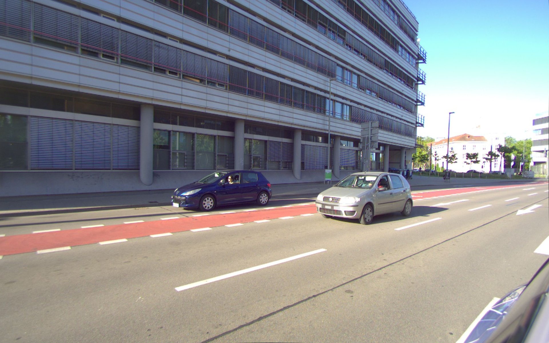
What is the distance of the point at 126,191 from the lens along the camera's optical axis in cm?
1344

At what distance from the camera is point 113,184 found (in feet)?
43.2

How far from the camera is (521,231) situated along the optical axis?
702cm

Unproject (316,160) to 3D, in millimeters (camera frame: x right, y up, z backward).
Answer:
(4046, 694, -25391)

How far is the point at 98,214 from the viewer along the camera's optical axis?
923 centimetres

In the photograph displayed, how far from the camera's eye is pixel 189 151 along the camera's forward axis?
55.0ft

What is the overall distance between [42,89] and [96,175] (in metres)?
4.00

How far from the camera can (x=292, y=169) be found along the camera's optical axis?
22953mm

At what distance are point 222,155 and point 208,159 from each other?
45.3 inches

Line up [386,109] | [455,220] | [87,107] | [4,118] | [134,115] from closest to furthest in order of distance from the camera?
[455,220] → [4,118] → [87,107] → [134,115] → [386,109]

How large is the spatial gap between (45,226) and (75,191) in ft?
17.7

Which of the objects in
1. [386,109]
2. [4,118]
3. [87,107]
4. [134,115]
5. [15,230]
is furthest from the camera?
[386,109]

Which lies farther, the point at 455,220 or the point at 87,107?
the point at 87,107

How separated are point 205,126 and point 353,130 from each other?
52.1ft

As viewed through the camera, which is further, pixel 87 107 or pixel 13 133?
pixel 87 107

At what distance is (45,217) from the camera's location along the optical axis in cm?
849

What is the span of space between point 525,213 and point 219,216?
1060 centimetres

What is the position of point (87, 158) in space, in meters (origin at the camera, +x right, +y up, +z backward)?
(-8.40, 0.43, -12.98)

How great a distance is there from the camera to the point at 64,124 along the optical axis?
12.4 meters

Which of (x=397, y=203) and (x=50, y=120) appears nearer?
(x=397, y=203)

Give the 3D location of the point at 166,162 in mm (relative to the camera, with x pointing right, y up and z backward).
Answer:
(-5774, 306, -15740)

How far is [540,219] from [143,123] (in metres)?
15.9

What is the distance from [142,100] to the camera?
13.6 metres
